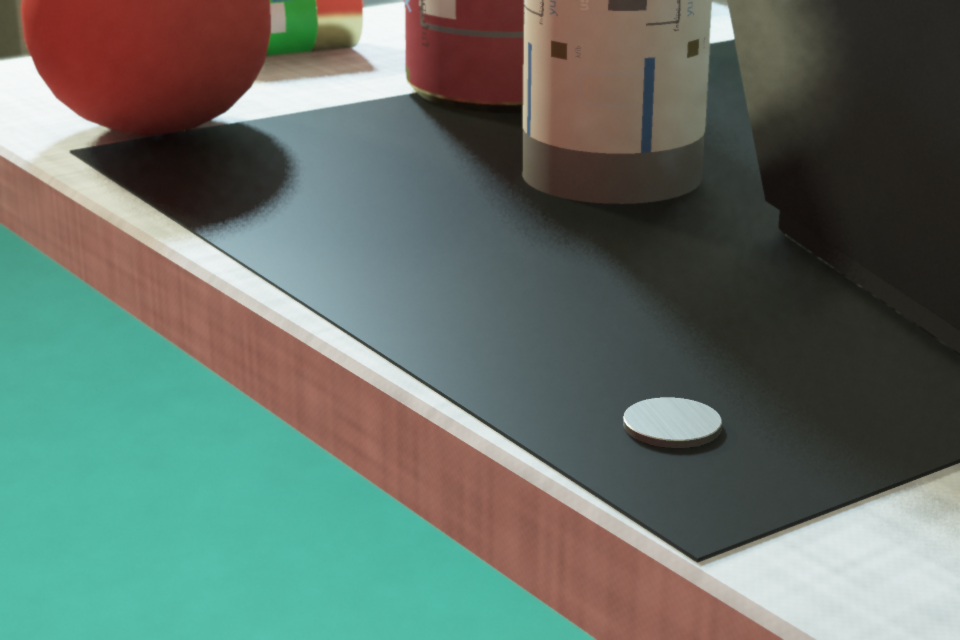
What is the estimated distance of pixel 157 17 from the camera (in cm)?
49.6

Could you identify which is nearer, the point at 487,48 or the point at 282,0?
the point at 487,48

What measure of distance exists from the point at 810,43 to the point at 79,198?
8.64 inches

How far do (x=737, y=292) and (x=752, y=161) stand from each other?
112mm

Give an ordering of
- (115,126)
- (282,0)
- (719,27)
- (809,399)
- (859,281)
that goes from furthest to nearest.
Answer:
(719,27) > (282,0) > (115,126) > (859,281) > (809,399)

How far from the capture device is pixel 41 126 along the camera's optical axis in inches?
21.71

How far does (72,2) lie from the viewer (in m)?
0.50

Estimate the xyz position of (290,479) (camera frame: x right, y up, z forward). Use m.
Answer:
(-0.222, -0.187, 1.939)

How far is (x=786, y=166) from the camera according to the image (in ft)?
1.41

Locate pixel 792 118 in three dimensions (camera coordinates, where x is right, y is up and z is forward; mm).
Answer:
(78, 51, 415)

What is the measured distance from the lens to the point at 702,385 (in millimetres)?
360

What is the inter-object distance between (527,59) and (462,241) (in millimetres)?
67

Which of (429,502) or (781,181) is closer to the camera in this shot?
(429,502)

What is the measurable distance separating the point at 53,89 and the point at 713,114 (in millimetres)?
218

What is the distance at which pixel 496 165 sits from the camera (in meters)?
0.51

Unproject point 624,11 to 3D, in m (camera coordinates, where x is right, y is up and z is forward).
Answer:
(0.040, 0.085, 0.454)

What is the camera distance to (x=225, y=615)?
1.67 m

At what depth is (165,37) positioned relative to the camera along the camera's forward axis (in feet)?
1.64

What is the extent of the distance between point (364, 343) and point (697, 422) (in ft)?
0.28

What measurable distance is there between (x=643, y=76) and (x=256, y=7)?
0.13 m

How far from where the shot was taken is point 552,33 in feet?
1.52

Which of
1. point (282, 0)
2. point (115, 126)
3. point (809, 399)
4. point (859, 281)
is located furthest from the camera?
point (282, 0)

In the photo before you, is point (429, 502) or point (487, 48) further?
point (487, 48)
